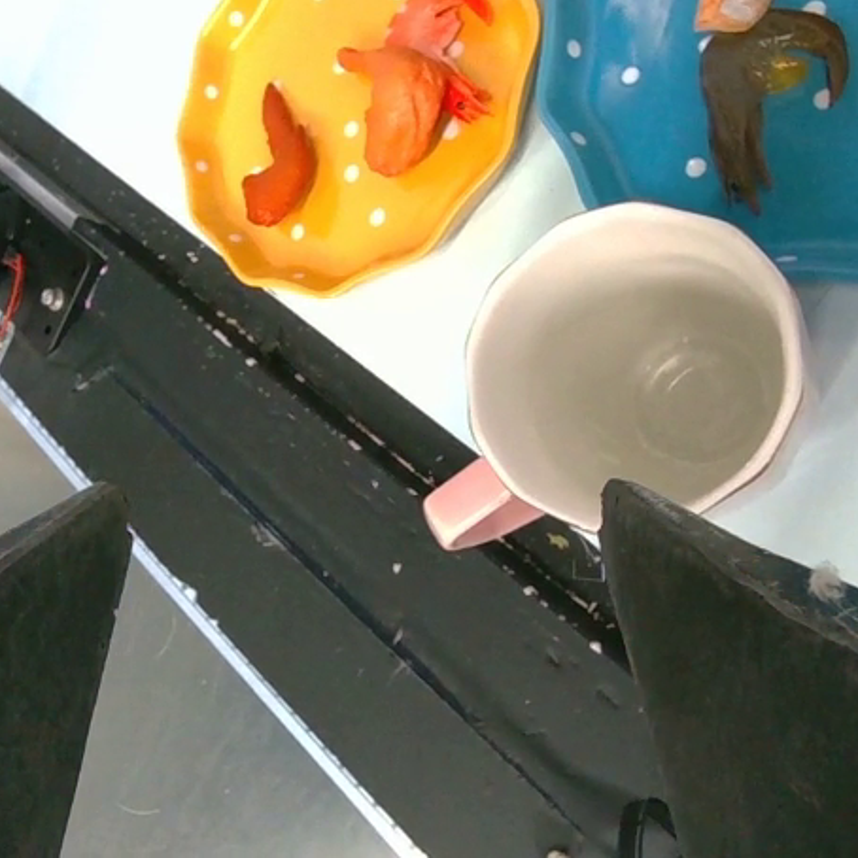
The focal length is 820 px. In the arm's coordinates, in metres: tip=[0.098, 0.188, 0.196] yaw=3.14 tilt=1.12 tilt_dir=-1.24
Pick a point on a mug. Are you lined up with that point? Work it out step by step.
Mug: at (634, 348)
Where the gripper would land, going straight down: (525, 506)
Error right in the image ~ 0.008 m
Error up in the image ~ 0.055 m
Image right, in the arm's axes = (cos(yaw), sin(yaw)) = (cos(3.14), sin(3.14)) = (-1.000, 0.002)
Image up, in the arm's axes = (-sin(yaw), cos(yaw)) = (-0.002, -1.000)
Move = error right * image right + error up * image up = 0.008 * (-1.000, 0.002) + 0.055 * (-0.002, -1.000) = (-0.008, -0.055) m
New position = tip + move = (0.098, 0.188) + (-0.008, -0.055) = (0.090, 0.133) m
Distance to move = sqrt((-0.008)**2 + (-0.055)**2) = 0.056 m
Lined up (within 0.02 m)? 0.056 >= 0.02, so no
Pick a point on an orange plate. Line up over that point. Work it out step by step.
Orange plate: at (310, 2)
Where the gripper would land, going straight down: (525, 506)
Error right in the image ~ -0.146 m
Error up in the image ~ 0.252 m
Image right, in the arm's axes = (cos(yaw), sin(yaw)) = (cos(3.14), sin(3.14)) = (-1.000, 0.002)
Image up, in the arm's axes = (-sin(yaw), cos(yaw)) = (-0.002, -1.000)
Move = error right * image right + error up * image up = -0.146 * (-1.000, 0.002) + 0.252 * (-0.002, -1.000) = (0.145, -0.252) m
New position = tip + move = (0.098, 0.188) + (0.145, -0.252) = (0.243, -0.064) m
Distance to move = sqrt(0.145**2 + (-0.252)**2) = 0.291 m
Lined up before moving (within 0.02 m)? 0.291 >= 0.02, so no
